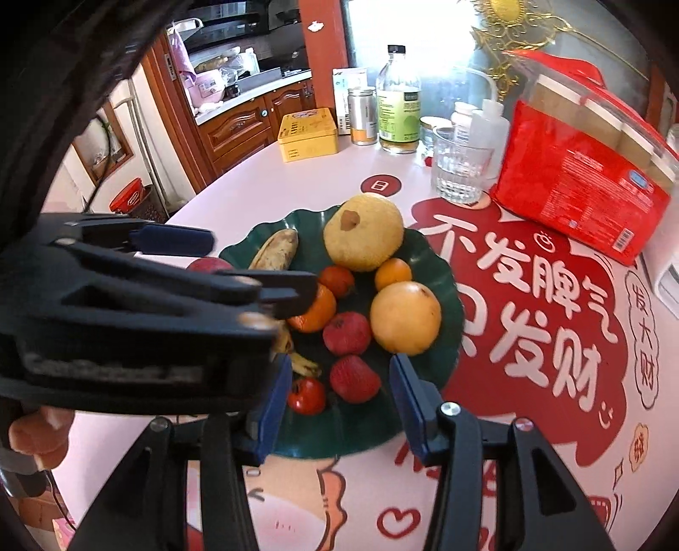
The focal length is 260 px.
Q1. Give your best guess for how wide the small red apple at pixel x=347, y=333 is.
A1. 3.5cm

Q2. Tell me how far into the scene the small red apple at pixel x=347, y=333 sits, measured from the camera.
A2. 18.0cm

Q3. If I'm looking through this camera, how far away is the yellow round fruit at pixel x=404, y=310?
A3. 16.8cm

